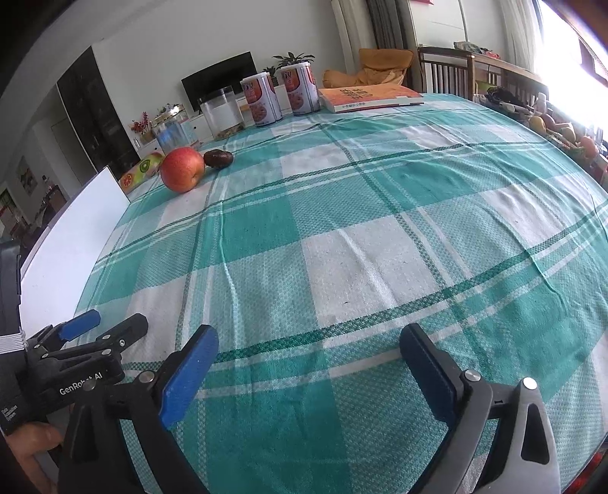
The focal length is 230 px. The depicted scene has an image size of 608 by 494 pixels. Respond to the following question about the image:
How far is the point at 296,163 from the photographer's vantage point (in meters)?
0.27

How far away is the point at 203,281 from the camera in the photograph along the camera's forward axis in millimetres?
170

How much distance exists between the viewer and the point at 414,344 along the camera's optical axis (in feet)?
0.30

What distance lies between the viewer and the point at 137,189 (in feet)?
1.37

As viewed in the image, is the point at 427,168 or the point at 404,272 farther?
the point at 427,168

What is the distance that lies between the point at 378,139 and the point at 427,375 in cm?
28.9

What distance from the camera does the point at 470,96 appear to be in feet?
3.77

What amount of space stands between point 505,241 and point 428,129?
23.3 centimetres

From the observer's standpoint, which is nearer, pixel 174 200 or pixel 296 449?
pixel 296 449

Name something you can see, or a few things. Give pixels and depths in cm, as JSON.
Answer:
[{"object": "apple", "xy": [182, 170], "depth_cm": 26.5}, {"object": "dark fruit", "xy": [218, 157], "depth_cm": 30.0}]

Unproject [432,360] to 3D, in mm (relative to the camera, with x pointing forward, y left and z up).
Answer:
(76, -49, -38)

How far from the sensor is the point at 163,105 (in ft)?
6.42

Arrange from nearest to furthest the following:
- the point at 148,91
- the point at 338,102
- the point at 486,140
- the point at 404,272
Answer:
1. the point at 404,272
2. the point at 486,140
3. the point at 338,102
4. the point at 148,91

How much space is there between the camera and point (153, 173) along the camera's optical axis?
43.1 cm

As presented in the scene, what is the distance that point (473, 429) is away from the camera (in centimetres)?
3.9

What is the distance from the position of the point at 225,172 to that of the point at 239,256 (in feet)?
0.63

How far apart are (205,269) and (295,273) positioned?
79 millimetres

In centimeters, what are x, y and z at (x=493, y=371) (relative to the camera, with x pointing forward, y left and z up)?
(8.3, -9.7, -5.8)
